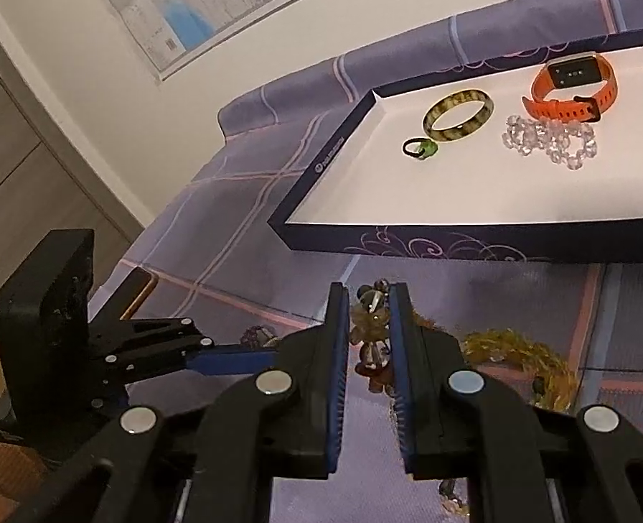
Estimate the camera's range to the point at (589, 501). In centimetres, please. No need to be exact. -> About 5 centimetres from the camera.
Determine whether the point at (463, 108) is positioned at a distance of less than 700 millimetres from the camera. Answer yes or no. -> yes
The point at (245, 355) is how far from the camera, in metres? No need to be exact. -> Approximately 0.26 metres.
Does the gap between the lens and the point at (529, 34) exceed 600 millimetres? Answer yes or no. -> no
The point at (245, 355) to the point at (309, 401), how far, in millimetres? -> I'd say 190 millimetres.
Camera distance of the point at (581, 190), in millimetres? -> Looks like 219 millimetres.
